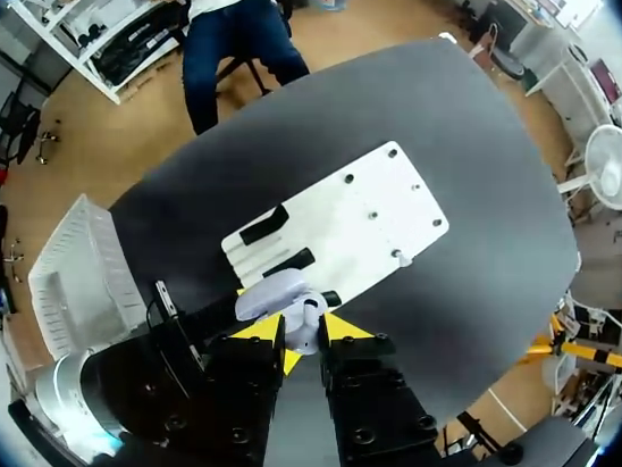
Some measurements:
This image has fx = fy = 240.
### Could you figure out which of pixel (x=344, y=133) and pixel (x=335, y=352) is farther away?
pixel (x=344, y=133)

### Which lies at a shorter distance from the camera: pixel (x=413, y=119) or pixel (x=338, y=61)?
pixel (x=413, y=119)

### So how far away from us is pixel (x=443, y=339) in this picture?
30.8 cm

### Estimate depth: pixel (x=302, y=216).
32.2 cm

